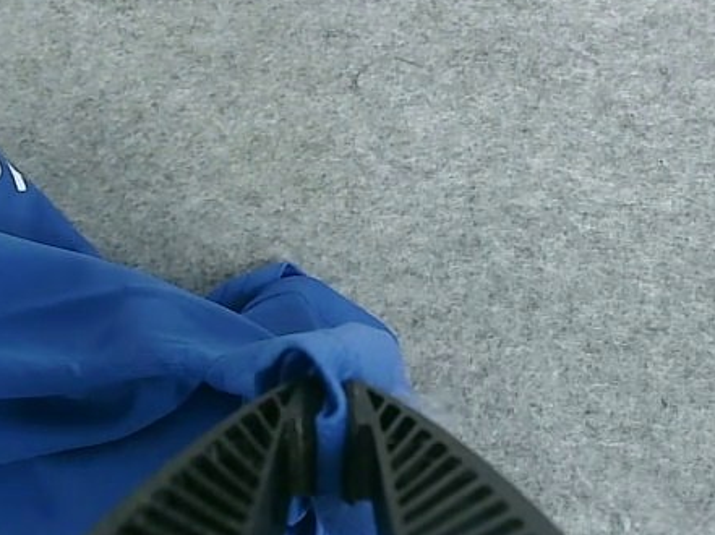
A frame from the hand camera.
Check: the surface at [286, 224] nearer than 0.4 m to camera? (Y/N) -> Y
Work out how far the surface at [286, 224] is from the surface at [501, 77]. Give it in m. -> 0.117
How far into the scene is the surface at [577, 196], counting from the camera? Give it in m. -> 0.292
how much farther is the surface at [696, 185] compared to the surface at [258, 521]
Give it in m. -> 0.194
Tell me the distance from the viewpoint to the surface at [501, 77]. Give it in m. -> 0.318
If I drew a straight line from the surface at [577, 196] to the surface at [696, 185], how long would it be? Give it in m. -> 0.049
